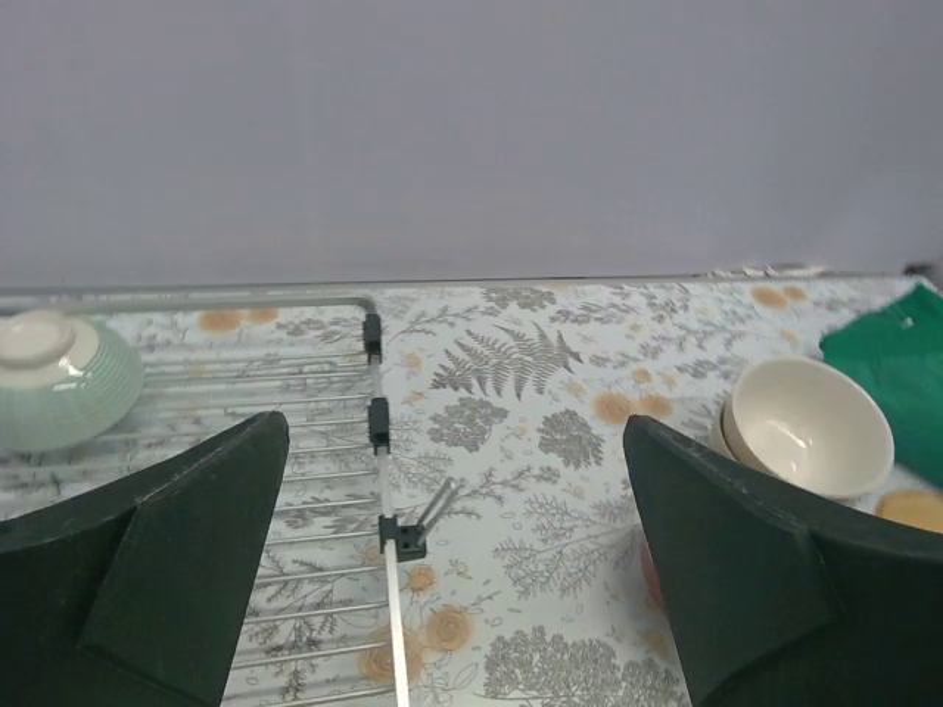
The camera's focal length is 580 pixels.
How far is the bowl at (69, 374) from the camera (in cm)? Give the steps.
Physical span ≈ 8.9 cm
Opposite edges: (72, 317), (72, 445)
Apparent span = 445 - 317 = 128 px
Depth = focal length · physical span / apparent span = 580 · 8.9 / 128 = 40.3 cm
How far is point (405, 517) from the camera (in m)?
0.43
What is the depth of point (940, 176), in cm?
67.2
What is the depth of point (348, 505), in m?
0.43
